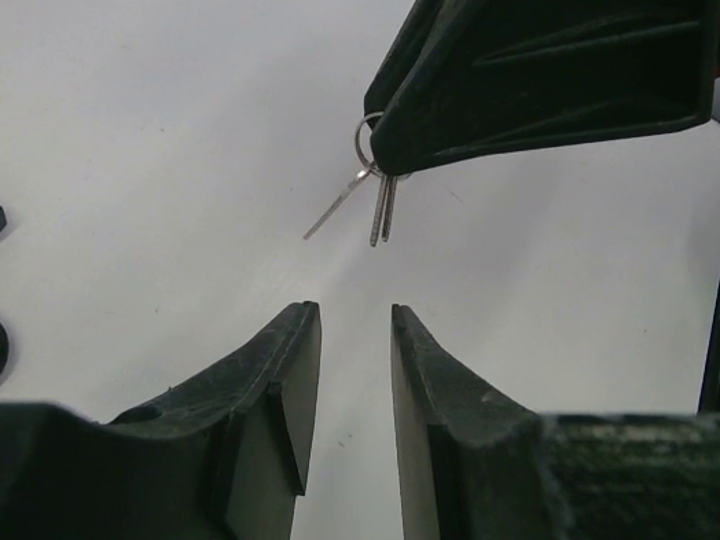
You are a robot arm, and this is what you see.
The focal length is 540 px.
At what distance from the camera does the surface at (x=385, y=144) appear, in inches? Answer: 5.4
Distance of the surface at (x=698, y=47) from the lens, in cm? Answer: 11.0
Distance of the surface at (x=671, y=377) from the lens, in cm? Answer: 35.4
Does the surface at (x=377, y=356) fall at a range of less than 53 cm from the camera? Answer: Yes
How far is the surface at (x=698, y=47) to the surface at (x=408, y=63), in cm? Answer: 7.1
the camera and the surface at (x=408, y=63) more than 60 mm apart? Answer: Yes
